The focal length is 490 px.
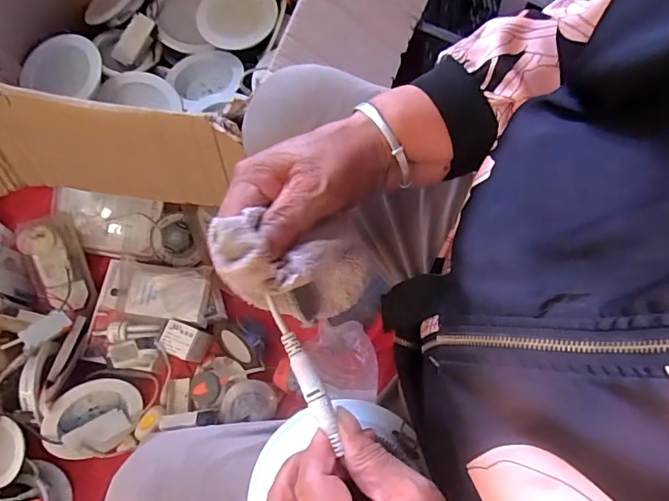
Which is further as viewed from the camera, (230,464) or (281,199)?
(230,464)

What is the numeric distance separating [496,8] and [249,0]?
49.8 cm

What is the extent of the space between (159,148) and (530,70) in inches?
18.39

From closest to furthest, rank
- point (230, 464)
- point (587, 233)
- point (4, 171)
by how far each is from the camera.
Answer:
1. point (587, 233)
2. point (230, 464)
3. point (4, 171)

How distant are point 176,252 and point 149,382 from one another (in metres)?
0.22

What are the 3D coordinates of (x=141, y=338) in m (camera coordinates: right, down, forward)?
(-0.292, 0.135, 0.763)

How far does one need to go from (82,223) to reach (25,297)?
15.3cm

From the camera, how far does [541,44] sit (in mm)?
320

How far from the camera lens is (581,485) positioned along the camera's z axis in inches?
7.38

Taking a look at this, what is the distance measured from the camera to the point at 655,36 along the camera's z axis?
0.18m

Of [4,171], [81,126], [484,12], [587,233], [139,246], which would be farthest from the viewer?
[484,12]

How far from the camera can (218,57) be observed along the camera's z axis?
0.90 meters

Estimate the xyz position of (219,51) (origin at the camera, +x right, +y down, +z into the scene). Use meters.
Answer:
(-0.198, -0.347, 0.892)

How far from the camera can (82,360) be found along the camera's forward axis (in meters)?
0.80

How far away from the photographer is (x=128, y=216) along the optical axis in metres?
0.88

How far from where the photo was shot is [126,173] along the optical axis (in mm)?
685

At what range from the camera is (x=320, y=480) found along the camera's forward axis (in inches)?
9.06

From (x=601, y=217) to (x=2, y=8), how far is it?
0.92 m

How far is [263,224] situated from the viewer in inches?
10.89

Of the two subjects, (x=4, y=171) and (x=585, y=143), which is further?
(x=4, y=171)

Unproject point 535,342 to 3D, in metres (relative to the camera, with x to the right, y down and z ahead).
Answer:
(0.088, 0.040, 0.206)

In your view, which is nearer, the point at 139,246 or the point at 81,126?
the point at 81,126

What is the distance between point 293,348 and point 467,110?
20.0cm
